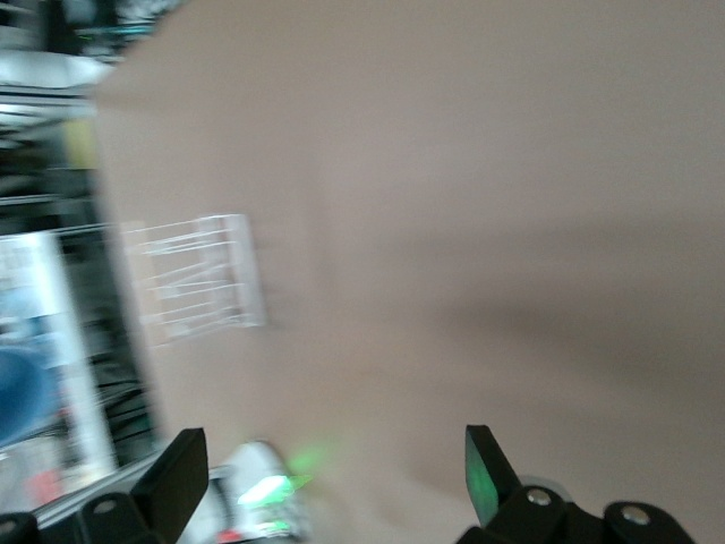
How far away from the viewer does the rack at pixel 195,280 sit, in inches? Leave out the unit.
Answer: 42.3
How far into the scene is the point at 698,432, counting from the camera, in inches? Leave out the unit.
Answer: 16.0
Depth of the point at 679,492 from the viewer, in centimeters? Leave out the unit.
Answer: 43.0
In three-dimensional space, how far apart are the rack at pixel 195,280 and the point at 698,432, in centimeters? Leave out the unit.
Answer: 99.7
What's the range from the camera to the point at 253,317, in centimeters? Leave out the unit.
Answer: 93.3
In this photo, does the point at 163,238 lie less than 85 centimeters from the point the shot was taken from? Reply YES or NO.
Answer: NO.
